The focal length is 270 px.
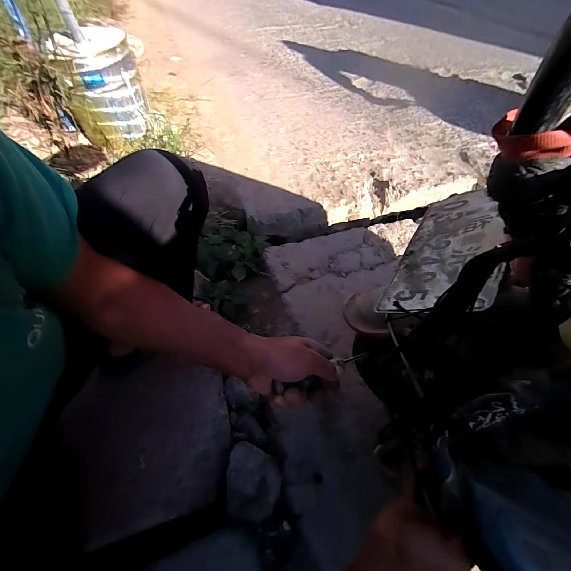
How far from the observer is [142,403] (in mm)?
593

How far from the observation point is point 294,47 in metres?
2.189

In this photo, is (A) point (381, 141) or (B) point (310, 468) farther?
(A) point (381, 141)

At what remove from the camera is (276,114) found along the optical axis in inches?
58.20

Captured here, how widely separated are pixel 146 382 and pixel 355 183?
39.96 inches

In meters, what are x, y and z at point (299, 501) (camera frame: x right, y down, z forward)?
(0.026, 0.402, 0.509)

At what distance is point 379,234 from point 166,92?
1364mm

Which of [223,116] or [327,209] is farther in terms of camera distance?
[223,116]

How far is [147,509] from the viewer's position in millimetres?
487

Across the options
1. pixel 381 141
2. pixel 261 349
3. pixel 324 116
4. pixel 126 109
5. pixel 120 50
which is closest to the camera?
pixel 261 349

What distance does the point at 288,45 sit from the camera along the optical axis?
223.1 cm

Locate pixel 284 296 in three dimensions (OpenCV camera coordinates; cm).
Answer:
(-0.4, 3.0, 77.3)

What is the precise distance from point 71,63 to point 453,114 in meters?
1.749

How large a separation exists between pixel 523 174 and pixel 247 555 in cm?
63.2

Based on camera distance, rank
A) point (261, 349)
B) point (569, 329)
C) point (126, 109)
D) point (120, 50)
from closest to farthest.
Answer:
point (569, 329)
point (261, 349)
point (120, 50)
point (126, 109)

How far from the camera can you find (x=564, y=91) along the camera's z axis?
105 mm

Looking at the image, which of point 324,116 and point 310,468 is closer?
point 310,468

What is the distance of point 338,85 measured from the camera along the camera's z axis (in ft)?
5.739

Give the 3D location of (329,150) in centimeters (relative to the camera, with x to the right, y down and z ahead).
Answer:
(20.6, -63.0, 127.6)

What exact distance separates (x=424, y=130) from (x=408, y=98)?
0.413 meters

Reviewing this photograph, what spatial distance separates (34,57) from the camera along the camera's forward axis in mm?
803

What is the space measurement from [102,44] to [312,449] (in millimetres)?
1413

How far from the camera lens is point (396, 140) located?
4.398 feet
